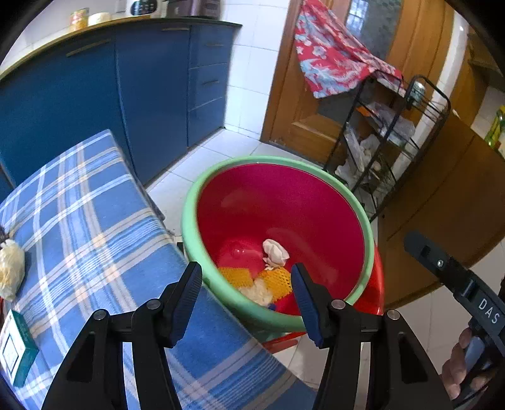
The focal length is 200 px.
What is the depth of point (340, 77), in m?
0.639
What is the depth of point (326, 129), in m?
1.025
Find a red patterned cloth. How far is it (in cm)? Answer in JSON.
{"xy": [331, 62], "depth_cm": 65.3}
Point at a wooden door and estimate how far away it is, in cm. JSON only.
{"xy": [284, 103], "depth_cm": 102.1}
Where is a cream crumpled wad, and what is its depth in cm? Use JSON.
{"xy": [257, 292], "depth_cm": 38.1}
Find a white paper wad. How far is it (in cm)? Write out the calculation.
Location: (275, 252)
Edge pixels: (272, 239), (278, 267)
Span in pixels = sqrt((278 - 272)^2 + (267 - 239)^2) = 29 px
True span ≈ 6.1 cm
Distance = focal length * true span / span in pixels = 200 * 6.1 / 29 = 42.1 cm
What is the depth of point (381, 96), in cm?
70.6
